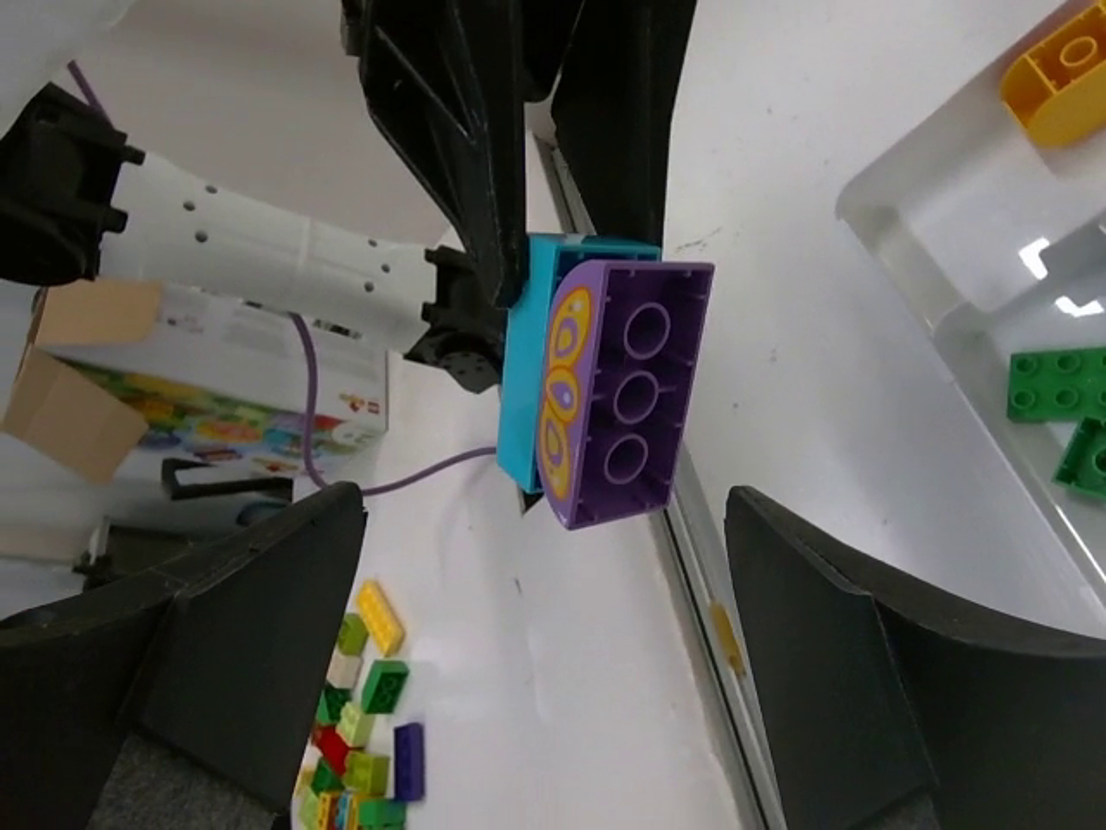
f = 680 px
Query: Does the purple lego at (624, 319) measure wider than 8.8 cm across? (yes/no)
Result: No
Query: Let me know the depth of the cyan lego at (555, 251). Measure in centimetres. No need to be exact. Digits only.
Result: 15
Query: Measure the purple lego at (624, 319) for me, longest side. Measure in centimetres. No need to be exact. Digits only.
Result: 6
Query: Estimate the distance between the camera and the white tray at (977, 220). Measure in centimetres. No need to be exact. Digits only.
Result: 36
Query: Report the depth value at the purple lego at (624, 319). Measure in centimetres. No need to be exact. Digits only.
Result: 15
